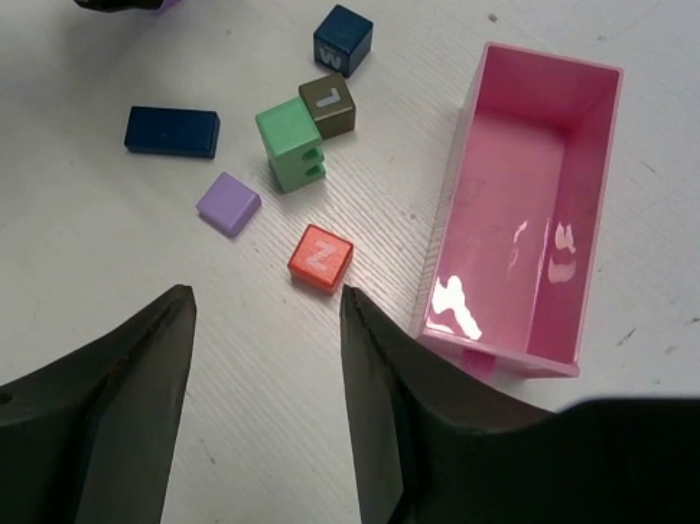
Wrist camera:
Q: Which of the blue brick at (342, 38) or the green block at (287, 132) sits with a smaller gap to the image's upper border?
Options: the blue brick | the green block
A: the blue brick
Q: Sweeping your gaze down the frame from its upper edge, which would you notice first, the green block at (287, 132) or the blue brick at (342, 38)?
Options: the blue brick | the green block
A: the blue brick
